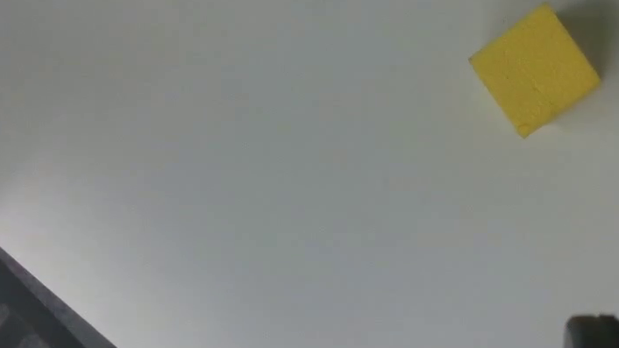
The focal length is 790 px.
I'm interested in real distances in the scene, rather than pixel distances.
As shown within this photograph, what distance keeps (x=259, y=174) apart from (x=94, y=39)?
0.098m

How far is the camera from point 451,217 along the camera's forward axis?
0.320 metres

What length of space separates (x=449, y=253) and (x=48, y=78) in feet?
0.654

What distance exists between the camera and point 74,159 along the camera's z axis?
1.246 feet

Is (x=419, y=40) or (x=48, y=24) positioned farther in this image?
(x=48, y=24)

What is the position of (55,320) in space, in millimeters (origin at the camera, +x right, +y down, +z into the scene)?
(-168, 99, 564)

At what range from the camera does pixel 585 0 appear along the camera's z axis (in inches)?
11.73

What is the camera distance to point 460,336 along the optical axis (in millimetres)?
320

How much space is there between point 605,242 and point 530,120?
64 millimetres

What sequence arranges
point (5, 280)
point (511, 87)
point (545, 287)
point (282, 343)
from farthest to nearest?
point (5, 280) → point (282, 343) → point (545, 287) → point (511, 87)

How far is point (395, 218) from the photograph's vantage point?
1.076 ft

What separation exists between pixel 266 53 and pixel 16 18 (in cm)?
12.3

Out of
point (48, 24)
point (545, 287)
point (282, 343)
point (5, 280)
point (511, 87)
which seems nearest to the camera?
point (511, 87)

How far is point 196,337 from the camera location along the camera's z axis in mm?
362

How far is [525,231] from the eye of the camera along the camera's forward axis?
0.309 metres

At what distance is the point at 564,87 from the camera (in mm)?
269

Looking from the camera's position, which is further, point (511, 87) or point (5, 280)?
point (5, 280)

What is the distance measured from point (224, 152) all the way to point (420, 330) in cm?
11.4

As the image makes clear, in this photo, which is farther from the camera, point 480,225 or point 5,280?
point 5,280

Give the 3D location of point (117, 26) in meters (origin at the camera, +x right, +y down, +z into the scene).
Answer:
(-0.084, -0.065, 0.369)

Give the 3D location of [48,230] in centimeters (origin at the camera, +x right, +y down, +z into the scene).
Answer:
(-11.8, 2.6, 38.6)

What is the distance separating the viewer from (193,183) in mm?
360

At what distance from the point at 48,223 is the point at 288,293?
0.120 m
